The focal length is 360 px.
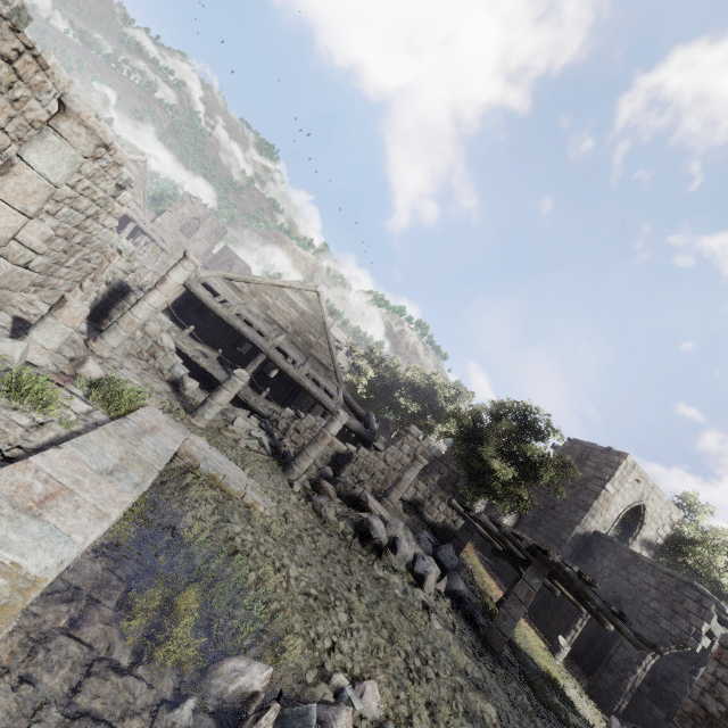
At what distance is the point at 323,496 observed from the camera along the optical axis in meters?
11.4

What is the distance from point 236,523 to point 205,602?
246 centimetres

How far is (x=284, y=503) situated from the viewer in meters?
10.0

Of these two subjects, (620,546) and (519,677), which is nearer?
(519,677)

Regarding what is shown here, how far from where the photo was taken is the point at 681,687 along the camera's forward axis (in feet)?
52.6

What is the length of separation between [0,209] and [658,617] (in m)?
24.1

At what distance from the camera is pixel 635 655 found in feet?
50.6

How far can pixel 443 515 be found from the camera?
659 inches

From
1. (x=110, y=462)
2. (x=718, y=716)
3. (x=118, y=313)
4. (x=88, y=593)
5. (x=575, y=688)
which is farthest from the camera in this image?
(x=575, y=688)

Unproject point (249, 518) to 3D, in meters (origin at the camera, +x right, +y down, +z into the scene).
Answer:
(-2.62, 3.53, 8.34)

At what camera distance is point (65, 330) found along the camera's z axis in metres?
7.50

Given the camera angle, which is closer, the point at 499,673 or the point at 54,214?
the point at 54,214

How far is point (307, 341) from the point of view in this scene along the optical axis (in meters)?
19.4

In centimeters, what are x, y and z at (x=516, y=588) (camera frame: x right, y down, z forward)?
(455, 668, 1083)

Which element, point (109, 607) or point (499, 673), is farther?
point (499, 673)

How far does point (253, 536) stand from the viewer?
25.6 ft

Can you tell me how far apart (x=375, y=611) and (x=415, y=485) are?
8.34 metres

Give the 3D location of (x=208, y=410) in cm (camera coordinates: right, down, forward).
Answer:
(-488, 145, 1145)

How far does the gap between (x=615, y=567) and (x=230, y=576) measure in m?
20.3

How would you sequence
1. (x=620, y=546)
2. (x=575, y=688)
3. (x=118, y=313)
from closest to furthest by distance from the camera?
1. (x=118, y=313)
2. (x=575, y=688)
3. (x=620, y=546)

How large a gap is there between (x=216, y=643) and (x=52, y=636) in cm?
210

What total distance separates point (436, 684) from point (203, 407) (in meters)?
9.22

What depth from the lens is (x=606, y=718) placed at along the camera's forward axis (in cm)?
1421
